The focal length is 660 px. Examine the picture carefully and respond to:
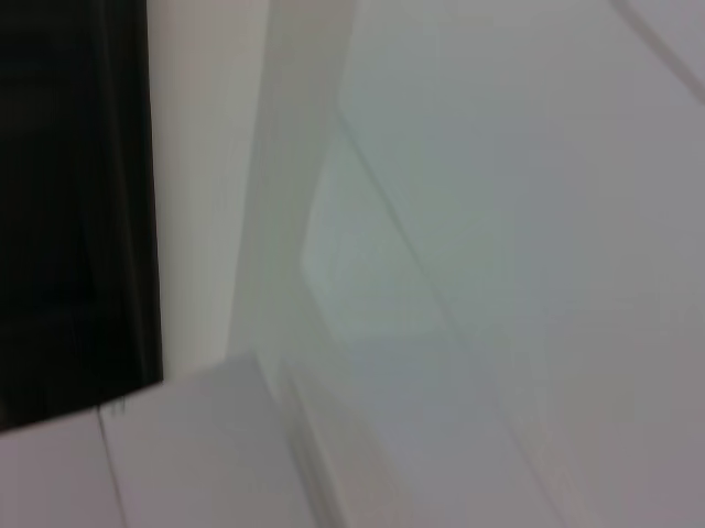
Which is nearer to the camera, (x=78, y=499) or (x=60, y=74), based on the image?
(x=78, y=499)

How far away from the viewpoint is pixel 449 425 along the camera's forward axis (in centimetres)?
79.4

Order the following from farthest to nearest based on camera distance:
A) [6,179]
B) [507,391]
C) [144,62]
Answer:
[6,179] → [144,62] → [507,391]

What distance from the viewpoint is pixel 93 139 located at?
2582mm

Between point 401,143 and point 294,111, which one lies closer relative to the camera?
point 401,143

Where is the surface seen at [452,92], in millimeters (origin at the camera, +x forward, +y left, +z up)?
(631, -87, 165)

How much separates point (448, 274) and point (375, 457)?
45.9 centimetres

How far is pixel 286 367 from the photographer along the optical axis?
1438 millimetres

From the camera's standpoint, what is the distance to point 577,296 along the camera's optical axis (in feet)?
1.767

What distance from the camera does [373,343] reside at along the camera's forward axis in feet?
3.114

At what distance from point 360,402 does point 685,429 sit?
2.104 ft

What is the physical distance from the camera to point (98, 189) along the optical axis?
2850mm

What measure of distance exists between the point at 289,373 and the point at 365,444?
1.263 feet

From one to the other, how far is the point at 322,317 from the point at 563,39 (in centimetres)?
72.4

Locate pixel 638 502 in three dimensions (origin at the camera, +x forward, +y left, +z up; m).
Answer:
(0.529, -0.219, -0.185)

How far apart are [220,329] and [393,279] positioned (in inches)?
50.49

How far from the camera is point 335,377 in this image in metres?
1.152

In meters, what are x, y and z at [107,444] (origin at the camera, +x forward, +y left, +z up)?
(1.399, 0.525, -0.371)

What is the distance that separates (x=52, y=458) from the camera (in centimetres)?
137.6

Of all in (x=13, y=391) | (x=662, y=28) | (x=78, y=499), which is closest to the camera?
(x=662, y=28)

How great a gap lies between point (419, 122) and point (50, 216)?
8.833 ft

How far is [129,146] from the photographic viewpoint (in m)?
2.234
